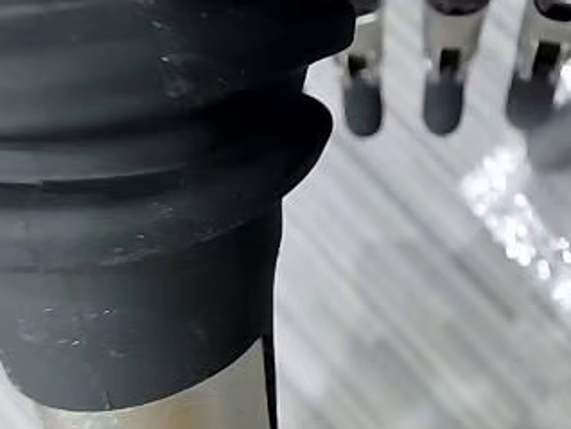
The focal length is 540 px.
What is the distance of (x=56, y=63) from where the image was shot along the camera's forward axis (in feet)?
0.160

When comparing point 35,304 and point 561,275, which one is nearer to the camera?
point 35,304

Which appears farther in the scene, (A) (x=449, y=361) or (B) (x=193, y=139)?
(A) (x=449, y=361)

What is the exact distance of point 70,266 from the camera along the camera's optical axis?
2.26 inches

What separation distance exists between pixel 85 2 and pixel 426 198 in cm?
57.1

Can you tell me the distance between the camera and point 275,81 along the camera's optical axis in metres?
0.057

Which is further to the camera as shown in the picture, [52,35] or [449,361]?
[449,361]

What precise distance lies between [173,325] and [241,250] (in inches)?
0.43

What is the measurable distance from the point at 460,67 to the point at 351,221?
492 mm

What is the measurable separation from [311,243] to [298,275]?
45 millimetres

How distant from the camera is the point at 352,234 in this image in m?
0.638

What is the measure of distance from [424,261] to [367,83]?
0.495m

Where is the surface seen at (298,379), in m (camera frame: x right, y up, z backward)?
(0.019, -0.206, -0.700)

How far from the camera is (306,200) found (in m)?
0.658

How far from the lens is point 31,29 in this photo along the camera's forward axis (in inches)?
1.90

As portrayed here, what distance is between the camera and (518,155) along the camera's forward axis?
0.537 metres

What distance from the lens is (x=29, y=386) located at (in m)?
0.069

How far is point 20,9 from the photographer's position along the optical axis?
4.8cm

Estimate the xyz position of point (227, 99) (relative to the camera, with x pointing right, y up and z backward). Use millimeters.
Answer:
(-6, 11, -55)

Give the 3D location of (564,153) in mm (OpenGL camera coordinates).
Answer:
(283, 61, -517)
